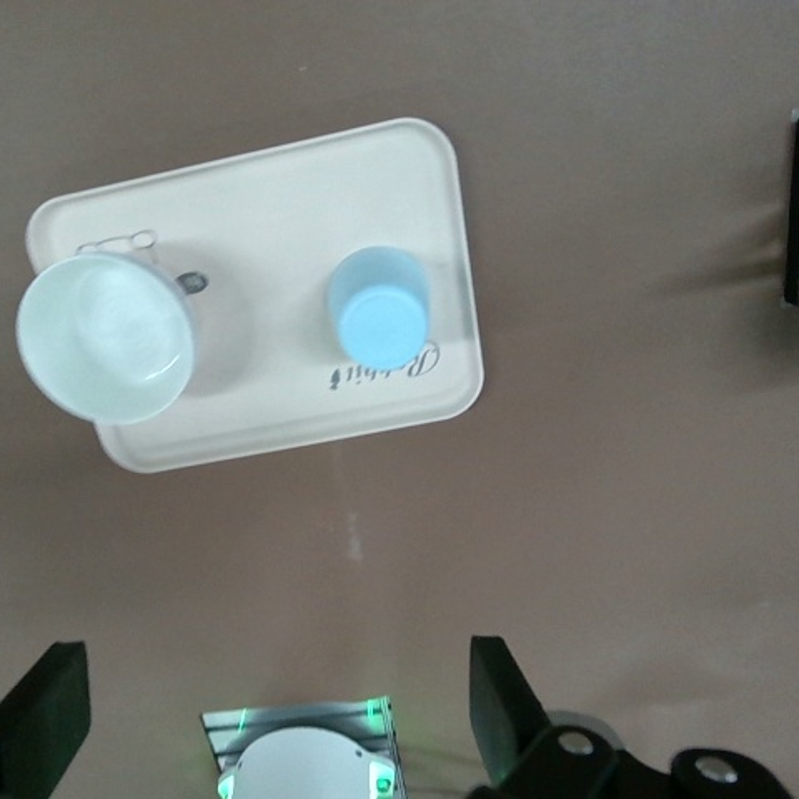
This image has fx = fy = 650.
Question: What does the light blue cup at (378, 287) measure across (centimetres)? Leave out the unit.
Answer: 6.7

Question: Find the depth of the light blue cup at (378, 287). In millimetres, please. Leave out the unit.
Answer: 393

